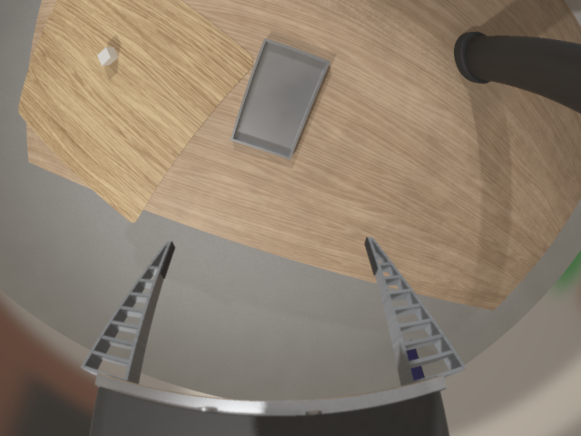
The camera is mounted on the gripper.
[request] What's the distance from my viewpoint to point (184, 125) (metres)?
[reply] 0.354 metres
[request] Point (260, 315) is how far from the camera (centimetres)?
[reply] 198.9 centimetres
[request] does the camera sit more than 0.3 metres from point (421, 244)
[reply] Yes
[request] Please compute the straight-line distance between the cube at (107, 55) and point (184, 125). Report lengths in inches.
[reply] 7.3 inches
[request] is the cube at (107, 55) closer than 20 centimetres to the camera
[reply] No
